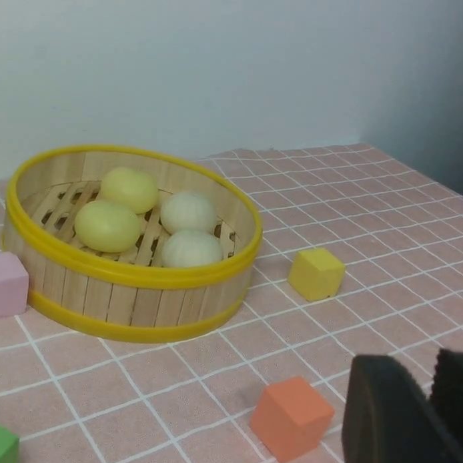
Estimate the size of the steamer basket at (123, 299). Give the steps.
Real span ≈ 19.6 cm
Opposite edges: (5, 220), (252, 269)
Apparent span = sqrt((252 - 5)^2 + (269 - 220)^2) = 252 px
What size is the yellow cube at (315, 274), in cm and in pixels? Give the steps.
Real span ≈ 5.1 cm
Opposite edges: (295, 257), (336, 292)
Apparent span = sqrt((336 - 295)^2 + (292 - 257)^2) = 54 px
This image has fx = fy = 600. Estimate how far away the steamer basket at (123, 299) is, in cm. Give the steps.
Distance = focal length * real span / apparent span = 600 * 19.6 / 252 = 46.7 cm
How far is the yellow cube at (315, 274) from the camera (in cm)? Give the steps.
Distance = focal length * real span / apparent span = 600 * 5.1 / 54 = 56.7 cm
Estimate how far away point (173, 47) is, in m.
0.639
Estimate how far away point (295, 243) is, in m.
0.649
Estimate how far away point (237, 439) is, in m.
0.395
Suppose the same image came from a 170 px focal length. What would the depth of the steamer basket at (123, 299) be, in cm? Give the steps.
Distance = focal length * real span / apparent span = 170 * 19.6 / 252 = 13.2 cm
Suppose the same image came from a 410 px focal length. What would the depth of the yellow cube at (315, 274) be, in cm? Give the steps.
Distance = focal length * real span / apparent span = 410 * 5.1 / 54 = 38.7 cm
